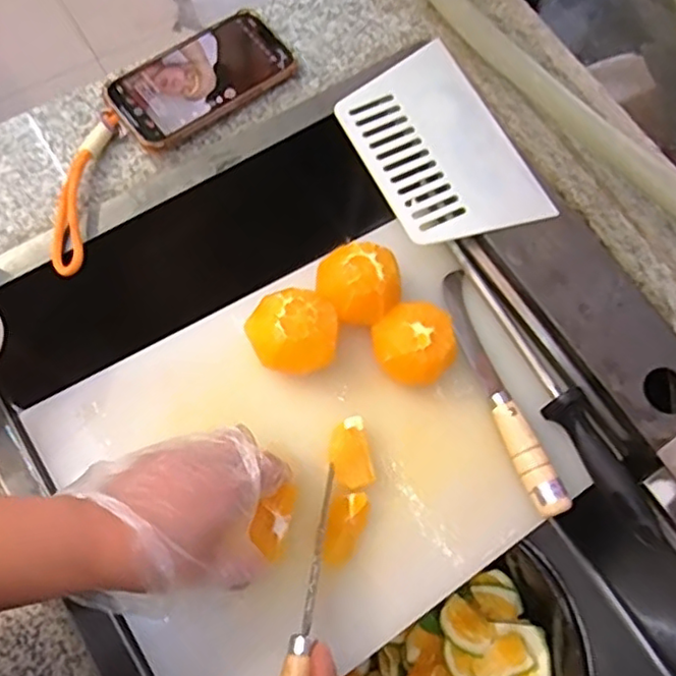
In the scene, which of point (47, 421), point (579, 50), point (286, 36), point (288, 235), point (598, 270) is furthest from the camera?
point (579, 50)

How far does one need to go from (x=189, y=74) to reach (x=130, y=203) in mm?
118

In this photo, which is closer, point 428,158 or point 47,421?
point 47,421

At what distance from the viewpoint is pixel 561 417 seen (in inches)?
18.97

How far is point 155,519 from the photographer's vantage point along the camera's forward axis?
1.161ft

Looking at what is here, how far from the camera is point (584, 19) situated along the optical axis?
1.214m

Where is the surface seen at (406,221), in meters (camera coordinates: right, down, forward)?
(0.054, -0.091, 0.510)

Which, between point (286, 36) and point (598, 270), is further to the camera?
point (286, 36)

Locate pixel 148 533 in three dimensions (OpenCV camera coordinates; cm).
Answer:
(-10.1, 10.4, 34.8)

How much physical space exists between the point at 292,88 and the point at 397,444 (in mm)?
308

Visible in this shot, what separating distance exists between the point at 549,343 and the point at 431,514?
0.160 metres

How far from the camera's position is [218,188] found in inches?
21.30

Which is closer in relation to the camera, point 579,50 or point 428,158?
point 428,158

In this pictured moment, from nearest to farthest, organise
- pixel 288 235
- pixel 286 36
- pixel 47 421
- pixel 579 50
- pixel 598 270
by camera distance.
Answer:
pixel 47 421 < pixel 598 270 < pixel 286 36 < pixel 288 235 < pixel 579 50

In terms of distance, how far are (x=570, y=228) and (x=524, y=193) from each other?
46 millimetres

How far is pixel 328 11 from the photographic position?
58.3cm

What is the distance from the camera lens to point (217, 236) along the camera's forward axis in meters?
0.586

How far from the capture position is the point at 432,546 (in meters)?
0.462

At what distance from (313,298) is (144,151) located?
189mm

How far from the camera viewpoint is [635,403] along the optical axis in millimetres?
477

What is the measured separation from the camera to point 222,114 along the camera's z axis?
0.527 meters

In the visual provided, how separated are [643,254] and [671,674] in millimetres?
419

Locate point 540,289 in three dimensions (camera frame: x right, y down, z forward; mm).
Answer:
(154, -37, 501)
